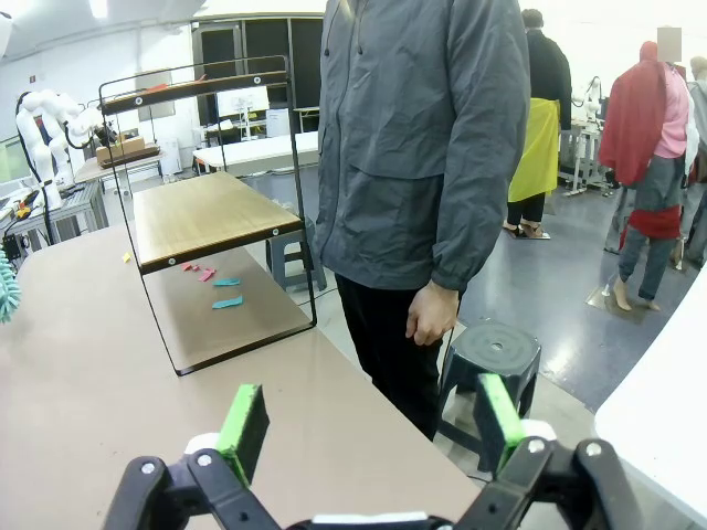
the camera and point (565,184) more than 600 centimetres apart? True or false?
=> False.
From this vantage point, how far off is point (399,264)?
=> Approximately 67.7 centimetres.
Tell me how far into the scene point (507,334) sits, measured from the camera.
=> Approximately 128.7 centimetres.
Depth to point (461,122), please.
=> Approximately 51.0 centimetres.
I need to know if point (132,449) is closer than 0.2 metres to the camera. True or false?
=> False.
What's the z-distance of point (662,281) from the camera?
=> Approximately 224.4 centimetres.
